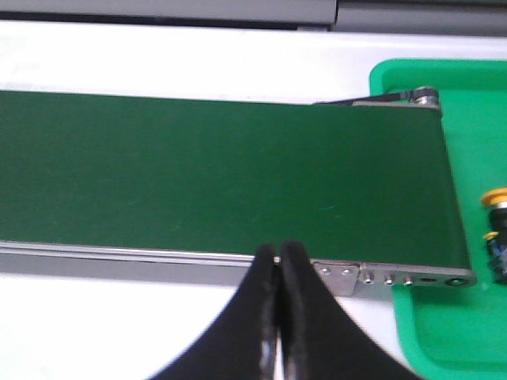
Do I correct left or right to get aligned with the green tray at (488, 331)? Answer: Right.
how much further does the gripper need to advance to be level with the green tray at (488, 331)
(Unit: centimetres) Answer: 17.4 cm.
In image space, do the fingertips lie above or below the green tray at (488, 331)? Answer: Above.
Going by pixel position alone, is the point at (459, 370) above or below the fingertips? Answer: Below.
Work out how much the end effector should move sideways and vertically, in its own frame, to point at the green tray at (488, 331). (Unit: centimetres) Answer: Right 15.8 cm, then down 17.4 cm.
